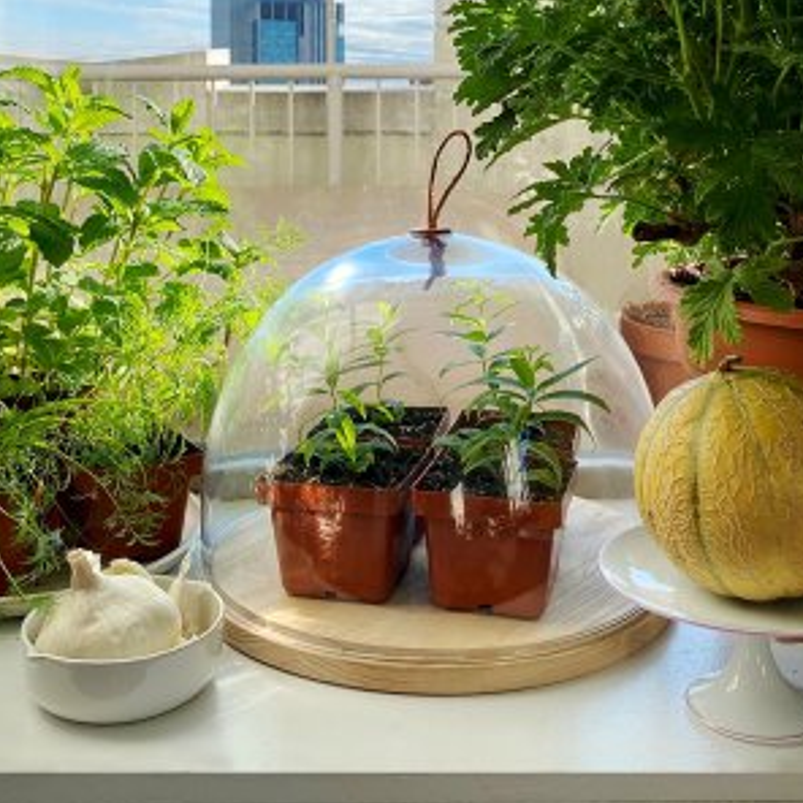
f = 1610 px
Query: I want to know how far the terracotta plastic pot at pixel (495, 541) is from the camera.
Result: 95.7 cm
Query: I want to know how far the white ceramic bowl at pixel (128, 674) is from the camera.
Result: 88.0 cm
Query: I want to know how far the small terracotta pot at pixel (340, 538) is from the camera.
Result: 97.6 cm
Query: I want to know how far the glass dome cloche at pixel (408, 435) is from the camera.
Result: 105.8 cm
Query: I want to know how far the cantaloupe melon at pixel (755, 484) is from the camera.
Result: 81.3 cm
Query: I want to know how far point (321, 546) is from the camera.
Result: 98.1 cm
